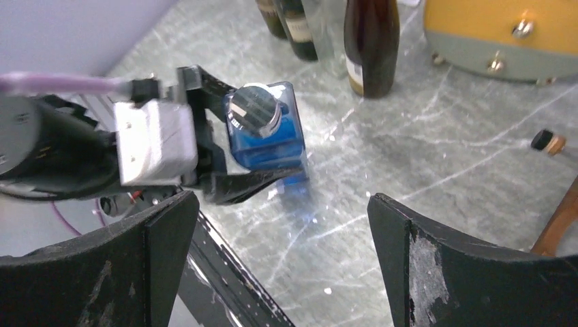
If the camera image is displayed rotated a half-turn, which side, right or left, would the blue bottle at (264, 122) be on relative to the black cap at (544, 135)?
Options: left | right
right
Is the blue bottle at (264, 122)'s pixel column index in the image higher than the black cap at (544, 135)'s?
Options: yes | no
no
